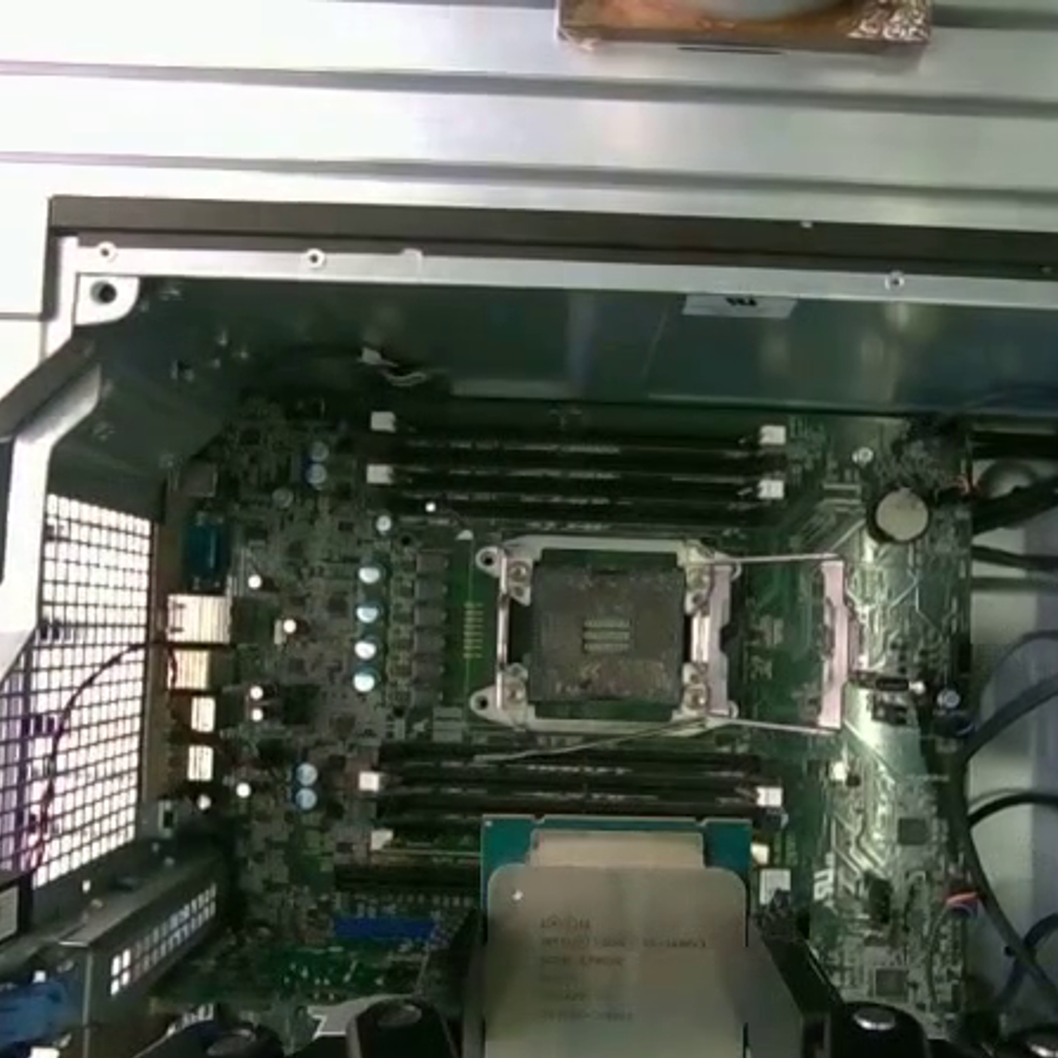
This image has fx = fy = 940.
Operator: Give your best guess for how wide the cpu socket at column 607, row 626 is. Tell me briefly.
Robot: Approximately 3.4 inches.
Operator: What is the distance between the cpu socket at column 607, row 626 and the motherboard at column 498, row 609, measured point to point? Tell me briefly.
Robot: That's roughly 1.7 inches.
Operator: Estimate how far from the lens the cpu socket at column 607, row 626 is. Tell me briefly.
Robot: I'd say 14.3 inches.
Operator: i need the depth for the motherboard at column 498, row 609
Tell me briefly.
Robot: Depth: 14.3 inches.
